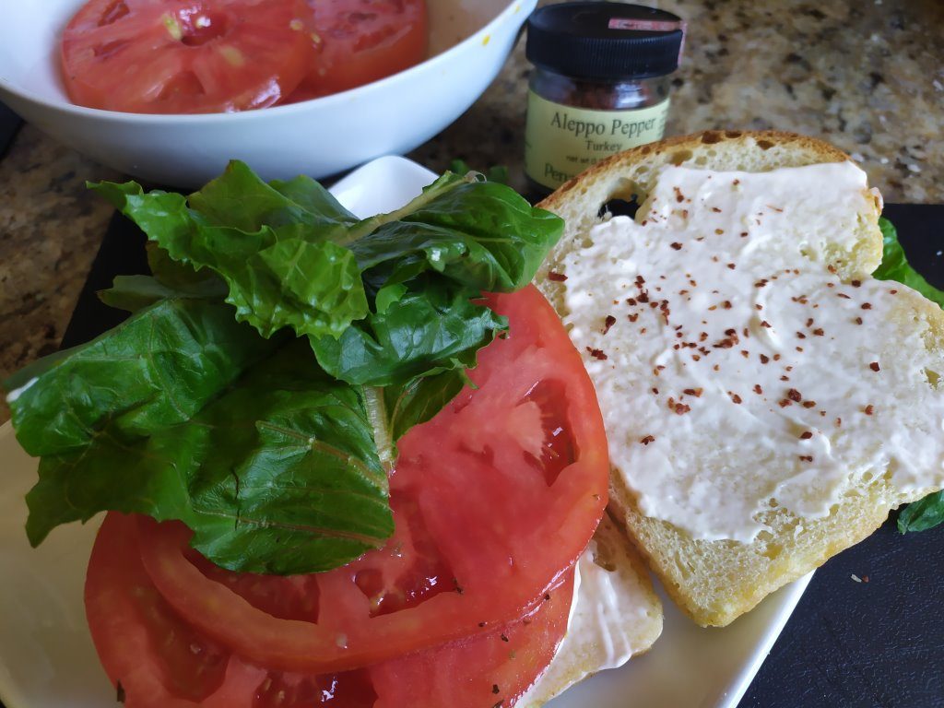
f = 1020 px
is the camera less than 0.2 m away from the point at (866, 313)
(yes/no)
No.
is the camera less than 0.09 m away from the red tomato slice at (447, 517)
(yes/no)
No.
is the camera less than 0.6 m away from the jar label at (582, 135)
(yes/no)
Yes.
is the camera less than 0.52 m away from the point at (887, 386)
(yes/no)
Yes.
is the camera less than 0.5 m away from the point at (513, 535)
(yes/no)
Yes.
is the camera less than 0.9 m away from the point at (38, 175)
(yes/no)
Yes.
